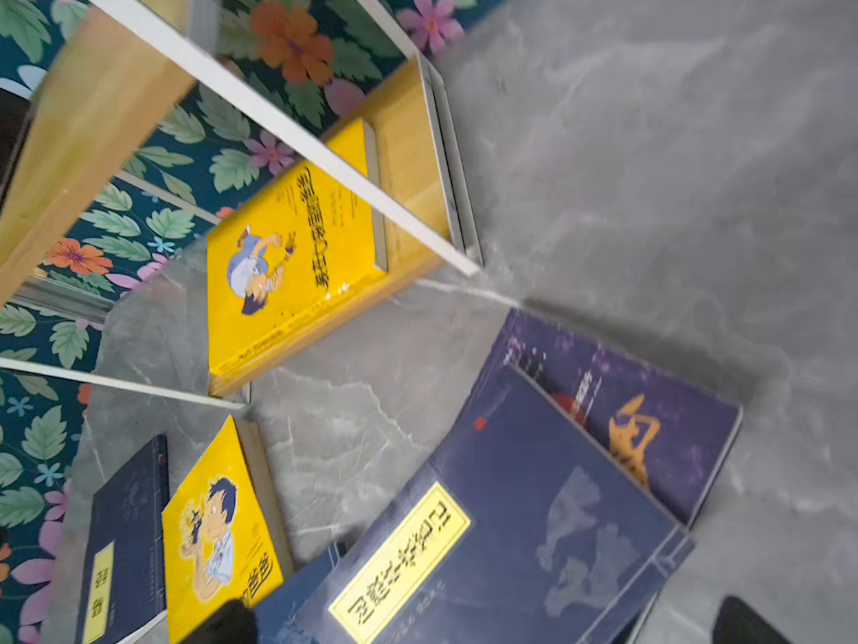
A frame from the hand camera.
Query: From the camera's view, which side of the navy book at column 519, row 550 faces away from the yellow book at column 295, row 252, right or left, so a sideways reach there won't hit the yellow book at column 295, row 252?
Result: right
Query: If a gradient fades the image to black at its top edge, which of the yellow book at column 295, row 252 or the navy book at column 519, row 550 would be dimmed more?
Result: the yellow book
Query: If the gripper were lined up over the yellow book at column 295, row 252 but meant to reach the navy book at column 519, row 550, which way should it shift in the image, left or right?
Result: right
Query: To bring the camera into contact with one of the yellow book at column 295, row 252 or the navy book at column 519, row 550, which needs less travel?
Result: the navy book
